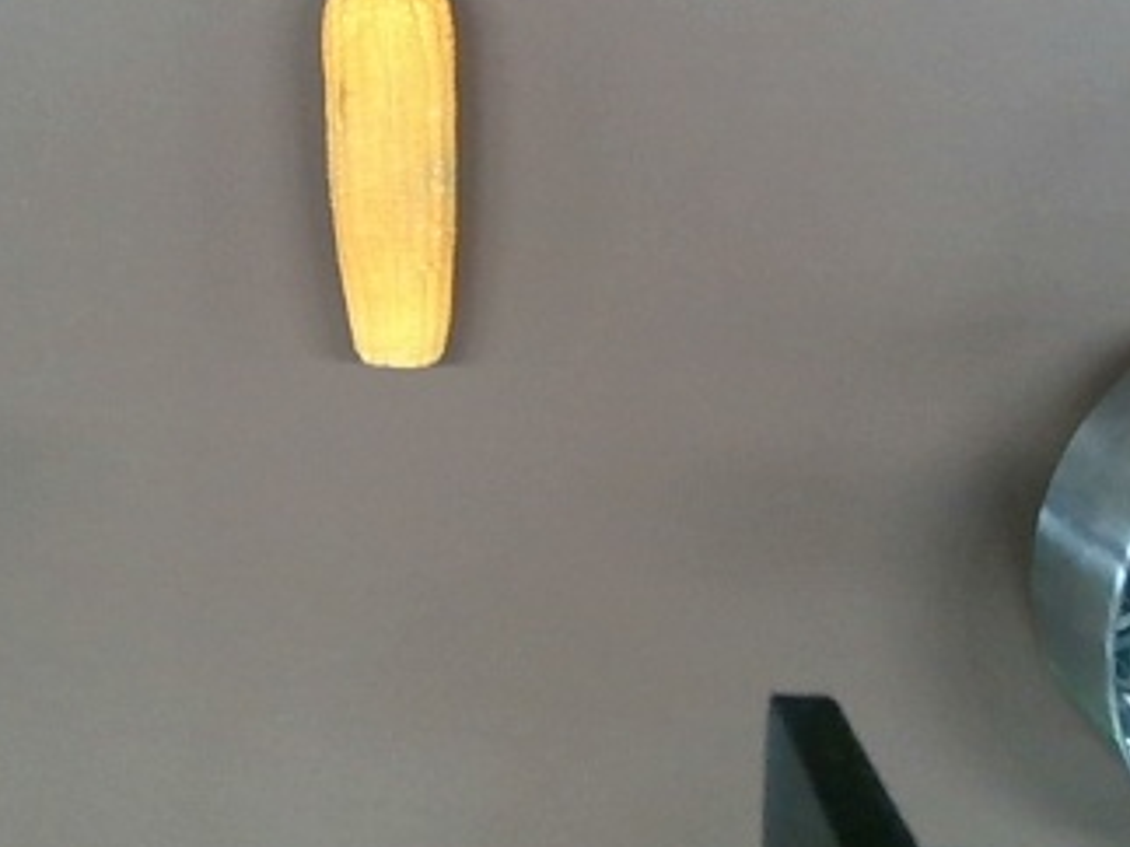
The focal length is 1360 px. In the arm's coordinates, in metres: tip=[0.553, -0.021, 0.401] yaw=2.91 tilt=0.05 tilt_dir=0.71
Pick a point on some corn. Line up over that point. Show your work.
Corn: pixel (386, 26)
Spot straight below the gripper: (464, 224)
Gap right in the picture ≈ -0.026 m
Gap up in the picture ≈ 0.081 m
Picture right, in the arm's axes = (cos(yaw), sin(yaw)) = (cos(2.91), sin(2.91)) = (-0.973, 0.230)
Picture up, in the arm's axes = (-sin(yaw), cos(yaw)) = (-0.230, -0.973)
Move = gap right × picture right + gap up × picture up = -0.026 × (-0.973, 0.230) + 0.081 × (-0.230, -0.973) = (0.007, -0.085) m
Goal = tip + move = (0.553, -0.021) + (0.007, -0.085) = (0.560, -0.106) m
Length of the move = √(0.007² + (-0.085)²) = 0.085 m
Lined up to begin with (within 0.02 m)? 0.085 ≥ 0.02, so no
